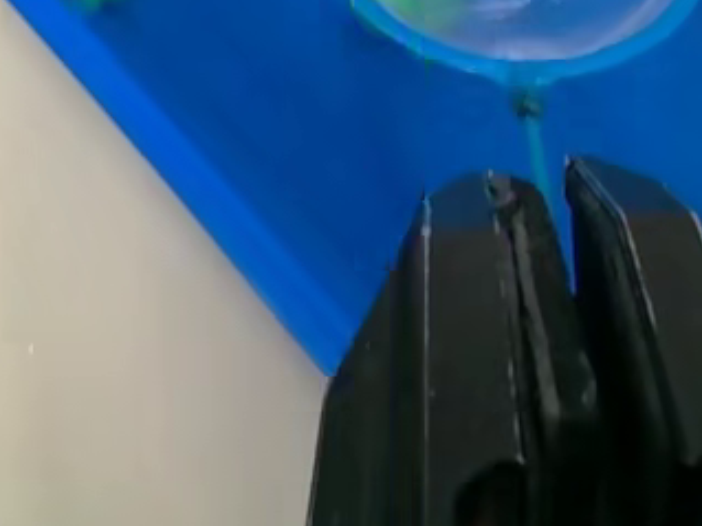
- Using depth, how far is the spot at pixel (474, 179) from the spot at pixel (14, 274)? Report lengths in centimetres. Just the number.
= 21.5
- The spot at pixel (20, 126) vs the spot at pixel (344, 423): how much deeper into the scene is the first? Report lengths in centimetres. Just the number.
= 21.6
- Tell me the distance from the camera to the spot at pixel (73, 267). Report lengths in centimetres. Just the number.
= 25.8
- how far away is the spot at pixel (14, 274) from the camera in this shot
Report lengths in centimetres. Just the number.
= 26.6
- Work out how far the spot at pixel (20, 126) is from the spot at pixel (606, 60). Report lengths in centimetres. Just the number.
= 19.1
